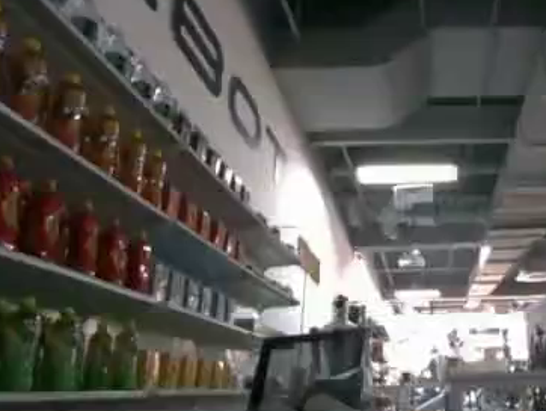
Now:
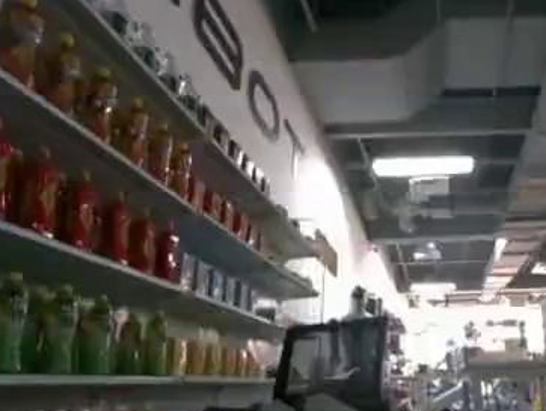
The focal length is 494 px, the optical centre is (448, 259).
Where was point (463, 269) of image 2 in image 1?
[448, 276]
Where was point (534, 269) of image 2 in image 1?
[519, 277]
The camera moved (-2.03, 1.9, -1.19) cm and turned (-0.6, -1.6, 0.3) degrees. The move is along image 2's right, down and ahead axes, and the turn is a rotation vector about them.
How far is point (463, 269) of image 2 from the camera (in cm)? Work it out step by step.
Match in image 1: (448, 276)
Lens distortion: small
With the camera's turn undone = (448, 276) rotated by (0.6, 1.6, -0.3) degrees = (462, 271)
Parallax in y = 271 - 269 = 2 px, too small to triangulate
Depth ≈ 454.3 cm
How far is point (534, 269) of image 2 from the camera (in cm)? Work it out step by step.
Match in image 1: (519, 277)
Lens distortion: small
With the camera's turn undone = (519, 277) rotated by (0.6, 1.6, -0.3) degrees = (533, 271)
Parallax in y = 271 - 269 = 2 px, too small to triangulate
Depth ≈ 449.4 cm
